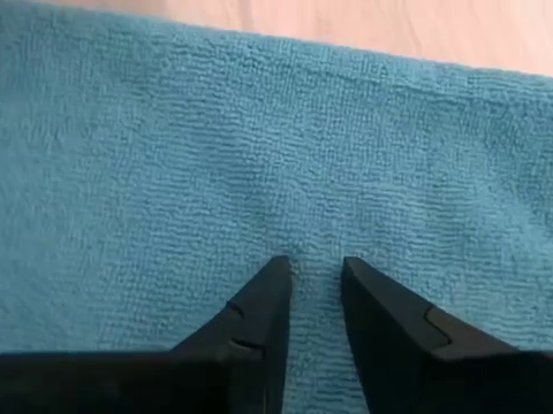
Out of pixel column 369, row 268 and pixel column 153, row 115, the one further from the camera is pixel column 153, row 115.
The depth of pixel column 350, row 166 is 4.9 inches.
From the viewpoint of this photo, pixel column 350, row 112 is 5.1 inches away.
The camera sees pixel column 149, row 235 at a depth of 4.6 inches.
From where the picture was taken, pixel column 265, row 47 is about 5.2 inches away.
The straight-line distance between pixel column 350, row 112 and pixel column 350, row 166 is 0.8 inches.
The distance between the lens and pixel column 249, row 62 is 5.2 inches.
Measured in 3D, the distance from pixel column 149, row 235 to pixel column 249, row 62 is 2.7 inches.
